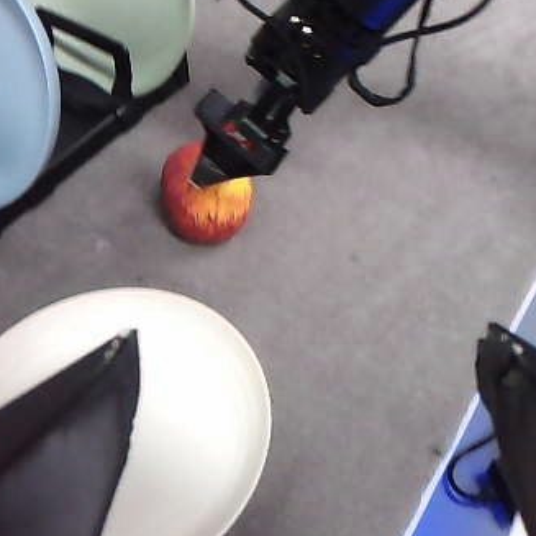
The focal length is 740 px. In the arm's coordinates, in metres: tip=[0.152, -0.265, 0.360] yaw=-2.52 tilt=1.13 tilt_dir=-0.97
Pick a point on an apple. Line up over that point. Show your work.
Apple: at (204, 215)
Spot straight below the gripper: below the image
Error right in the image ≈ -0.070 m
Error up in the image ≈ 0.306 m
Image right, in the arm's axes = (cos(yaw), sin(yaw)) = (cos(-2.52), sin(-2.52)) = (-0.813, -0.582)
Image up, in the arm's axes = (-sin(yaw), cos(yaw)) = (0.582, -0.813)
Move = error right × image right + error up × image up = -0.070 × (-0.813, -0.582) + 0.306 × (0.582, -0.813) = (0.235, -0.208) m
Goal = tip + move = (0.152, -0.265) + (0.235, -0.208) = (0.387, -0.473) m
Distance to move = √(0.235² + (-0.208)²) = 0.314 m
Already lined up (within 0.02 m)? 0.314 ≥ 0.02, so no
